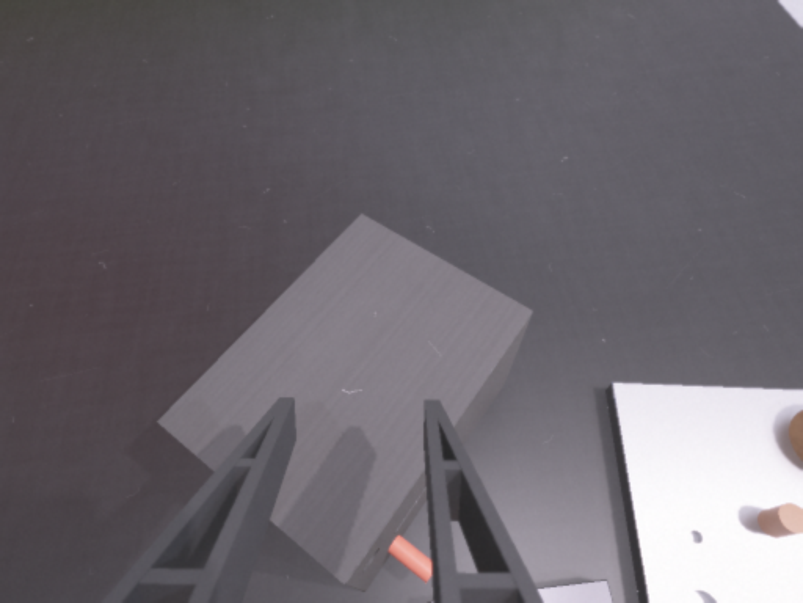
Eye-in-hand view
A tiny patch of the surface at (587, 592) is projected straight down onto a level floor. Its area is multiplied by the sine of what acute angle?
~90°
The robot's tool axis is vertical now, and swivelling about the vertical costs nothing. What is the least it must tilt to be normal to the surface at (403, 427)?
~0°
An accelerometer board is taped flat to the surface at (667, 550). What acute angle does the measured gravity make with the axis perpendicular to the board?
~0°
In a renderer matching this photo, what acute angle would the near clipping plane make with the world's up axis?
~59°
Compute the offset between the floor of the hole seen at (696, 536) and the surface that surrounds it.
~0.4 centimeters
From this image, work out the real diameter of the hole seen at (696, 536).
~0.5 centimeters
